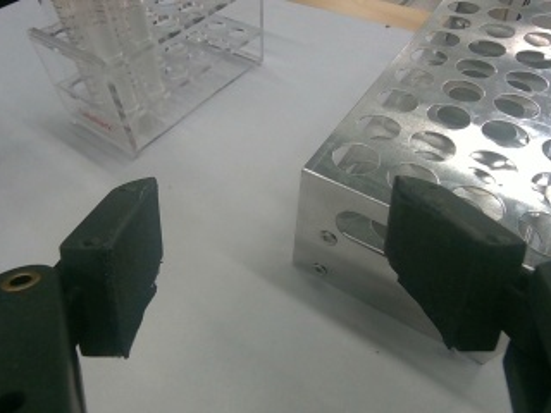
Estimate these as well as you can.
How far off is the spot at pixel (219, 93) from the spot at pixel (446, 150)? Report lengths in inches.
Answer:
8 inches
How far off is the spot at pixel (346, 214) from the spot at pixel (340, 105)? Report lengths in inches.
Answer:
6 inches
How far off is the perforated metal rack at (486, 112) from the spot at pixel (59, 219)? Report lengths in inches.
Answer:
10 inches
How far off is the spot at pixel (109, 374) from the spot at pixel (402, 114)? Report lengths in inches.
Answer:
7 inches
